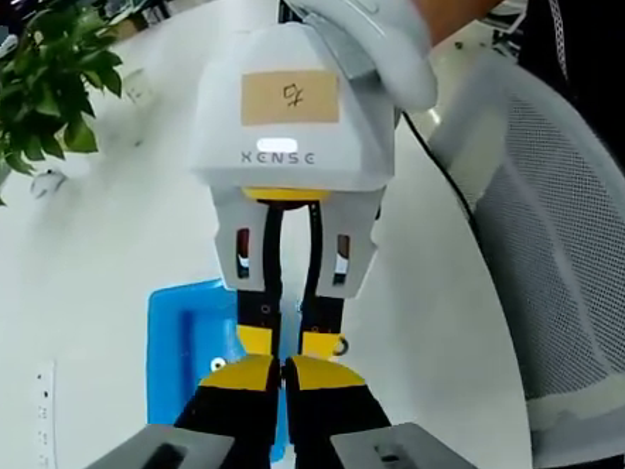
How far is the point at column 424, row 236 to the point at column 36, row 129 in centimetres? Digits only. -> 59.4
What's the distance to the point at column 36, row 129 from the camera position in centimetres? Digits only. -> 30.5
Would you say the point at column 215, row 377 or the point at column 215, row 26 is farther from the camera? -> point at column 215, row 26
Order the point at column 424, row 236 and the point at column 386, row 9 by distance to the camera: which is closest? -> point at column 386, row 9
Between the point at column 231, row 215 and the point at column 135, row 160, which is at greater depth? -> point at column 135, row 160
